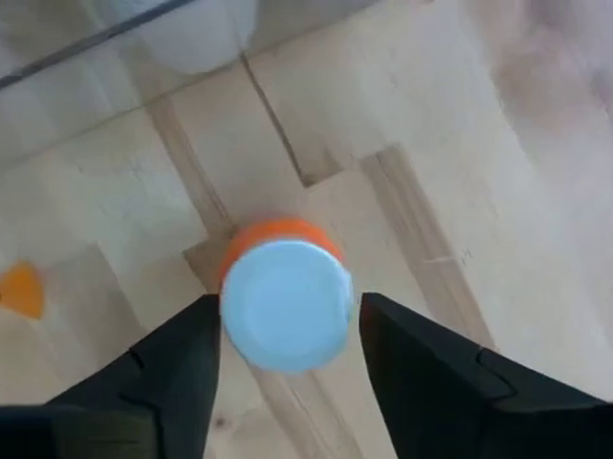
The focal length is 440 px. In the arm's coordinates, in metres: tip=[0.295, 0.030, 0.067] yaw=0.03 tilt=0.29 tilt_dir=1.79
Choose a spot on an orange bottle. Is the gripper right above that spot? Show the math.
Orange bottle: pixel (286, 302)
Going straight down, the gripper lands at: (302, 316)
Error right in the picture ≈ -0.004 m
Error up in the picture ≈ 0.007 m
Picture right, in the arm's axes = (cos(yaw), sin(yaw)) = (cos(0.03), sin(0.03)) = (1.000, 0.030)
Picture up, in the arm's axes = (-sin(yaw), cos(yaw)) = (-0.030, 1.000)
Move = error right * picture right + error up * picture up = -0.004 * (1.000, 0.030) + 0.007 * (-0.030, 1.000) = (-0.004, 0.007) m
Target = tip + move = (0.295, 0.030) + (-0.004, 0.007) = (0.291, 0.037) m
Distance to move = sqrt((-0.004)^2 + 0.007^2) = 0.008 m
Lined up (within 0.02 m)? 0.008 < 0.02, so yes
